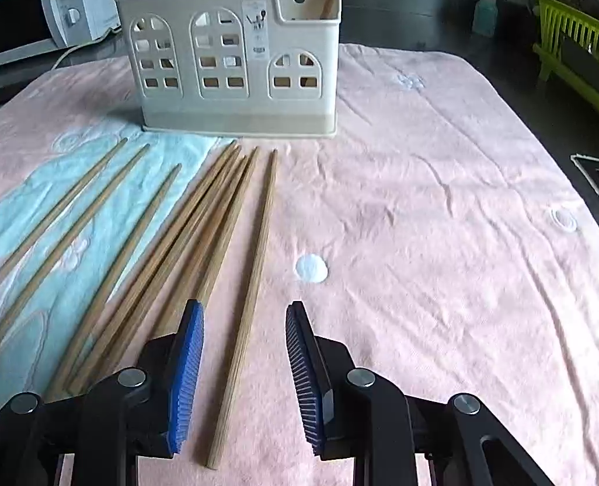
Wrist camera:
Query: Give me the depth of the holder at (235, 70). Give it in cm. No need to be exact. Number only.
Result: 27
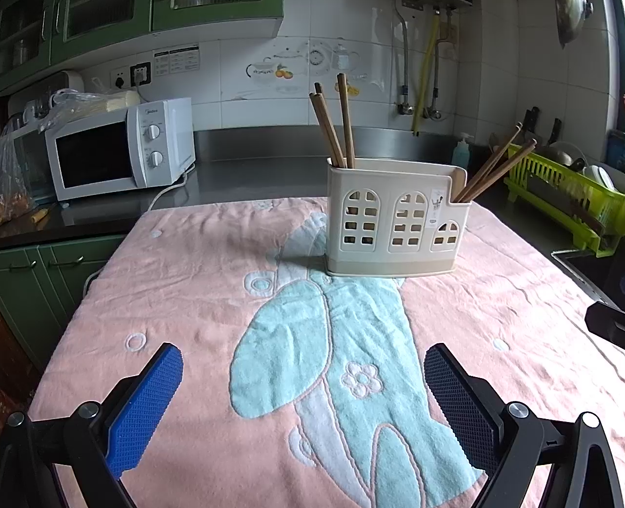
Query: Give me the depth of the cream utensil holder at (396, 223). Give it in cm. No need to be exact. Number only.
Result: 36
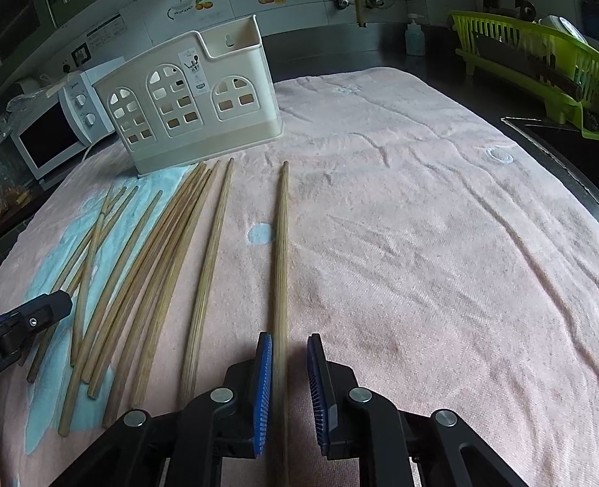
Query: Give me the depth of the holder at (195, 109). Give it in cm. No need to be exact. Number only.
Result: 26
